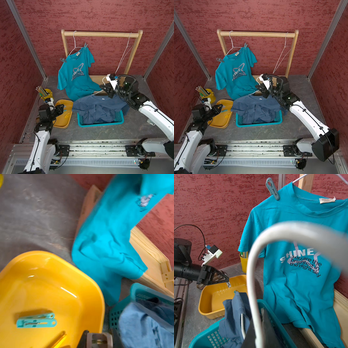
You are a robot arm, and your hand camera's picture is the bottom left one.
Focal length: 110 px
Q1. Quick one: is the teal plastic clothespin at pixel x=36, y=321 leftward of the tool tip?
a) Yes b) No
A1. a

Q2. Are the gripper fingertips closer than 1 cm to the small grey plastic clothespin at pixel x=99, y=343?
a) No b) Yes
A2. a

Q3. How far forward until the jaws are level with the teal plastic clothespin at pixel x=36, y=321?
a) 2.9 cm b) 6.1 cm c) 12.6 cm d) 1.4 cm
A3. b

